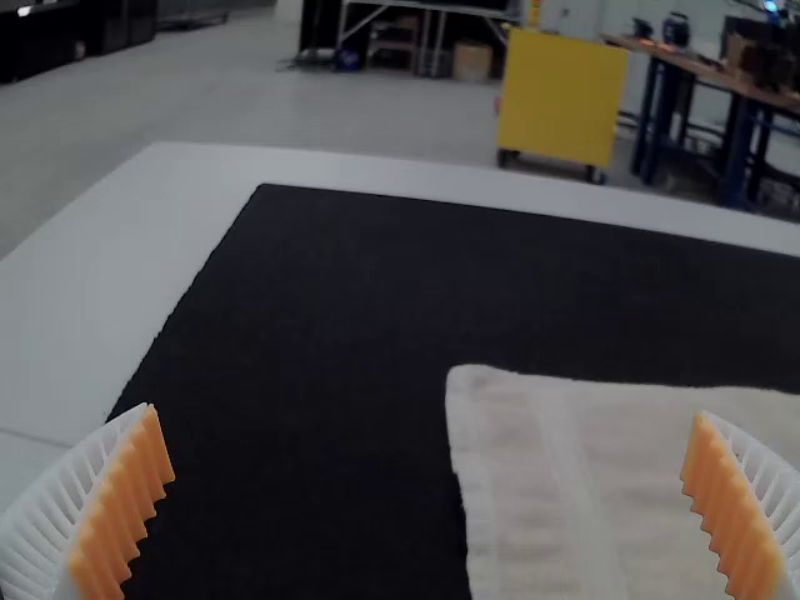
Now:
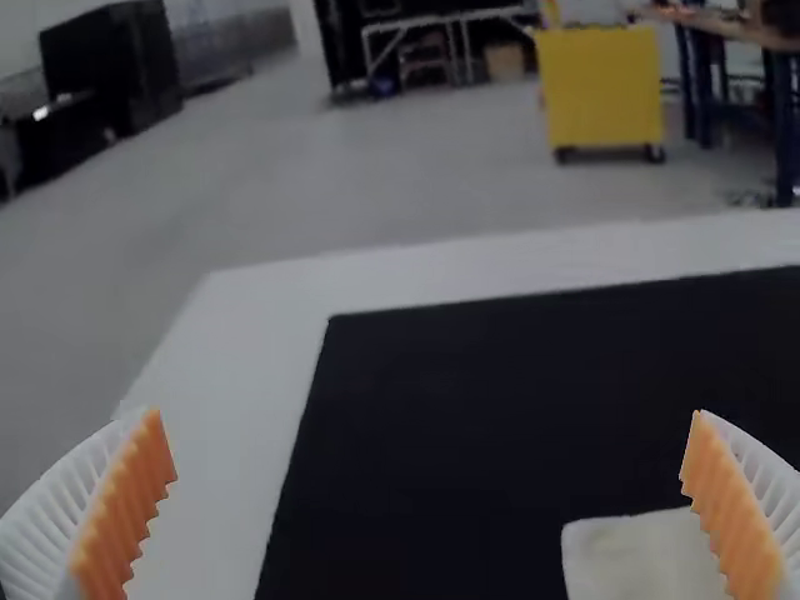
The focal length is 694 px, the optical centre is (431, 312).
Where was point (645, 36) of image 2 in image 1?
[619, 56]
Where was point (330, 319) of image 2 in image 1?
[259, 186]
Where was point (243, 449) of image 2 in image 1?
[152, 261]
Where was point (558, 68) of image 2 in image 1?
[522, 71]
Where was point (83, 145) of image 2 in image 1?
[53, 53]
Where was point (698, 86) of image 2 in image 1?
[655, 126]
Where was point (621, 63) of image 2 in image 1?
[586, 80]
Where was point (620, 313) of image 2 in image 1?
[537, 232]
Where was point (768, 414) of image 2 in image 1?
[671, 333]
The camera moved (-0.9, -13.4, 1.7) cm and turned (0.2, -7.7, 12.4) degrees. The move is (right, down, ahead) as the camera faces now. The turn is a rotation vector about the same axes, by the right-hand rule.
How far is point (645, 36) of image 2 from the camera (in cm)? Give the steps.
Same point in image 1: (619, 56)
Lens distortion: too large to triangulate
Estimated depth ≈ 385.9 cm
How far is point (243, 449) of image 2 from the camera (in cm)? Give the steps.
Same point in image 1: (152, 261)
Lens distortion: too large to triangulate
Estimated depth ≈ 66.2 cm
